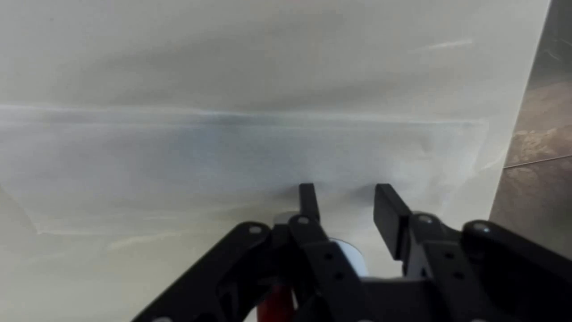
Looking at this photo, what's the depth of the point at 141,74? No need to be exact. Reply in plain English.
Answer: In this image, the depth of the point at 141,74 is roughly 5 inches.
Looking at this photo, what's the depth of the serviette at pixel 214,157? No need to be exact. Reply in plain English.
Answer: In this image, the depth of the serviette at pixel 214,157 is roughly 6 inches.
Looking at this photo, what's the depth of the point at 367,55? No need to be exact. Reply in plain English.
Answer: In this image, the depth of the point at 367,55 is roughly 5 inches.
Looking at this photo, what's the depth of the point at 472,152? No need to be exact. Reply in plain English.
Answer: In this image, the depth of the point at 472,152 is roughly 7 inches.
